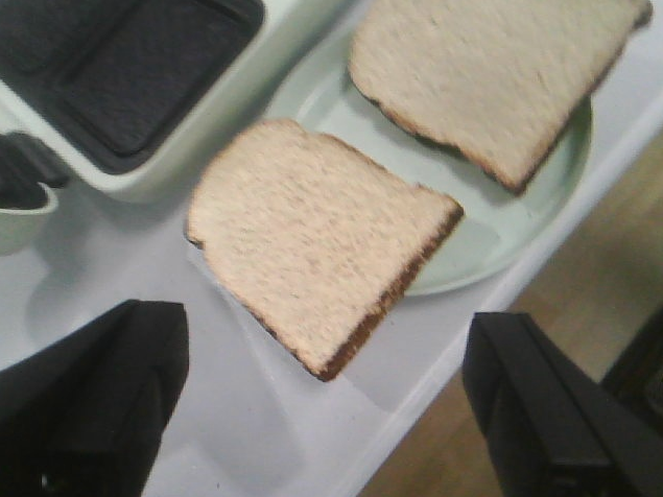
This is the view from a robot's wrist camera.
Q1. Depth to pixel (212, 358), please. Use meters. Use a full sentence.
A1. Seen from the camera, pixel (212, 358) lies at a depth of 0.307 meters.

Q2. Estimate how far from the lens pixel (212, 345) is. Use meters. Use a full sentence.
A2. Looking through the camera, pixel (212, 345) is about 0.310 meters away.

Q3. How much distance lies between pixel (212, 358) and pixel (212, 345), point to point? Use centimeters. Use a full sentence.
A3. Going straight from pixel (212, 358) to pixel (212, 345) covers 0.8 centimeters.

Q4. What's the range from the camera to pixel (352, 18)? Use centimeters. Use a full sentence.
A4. The z-distance from the camera to pixel (352, 18) is 34.9 centimeters.

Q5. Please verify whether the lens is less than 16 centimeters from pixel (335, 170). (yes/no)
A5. No

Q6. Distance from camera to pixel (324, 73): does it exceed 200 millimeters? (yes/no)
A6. Yes

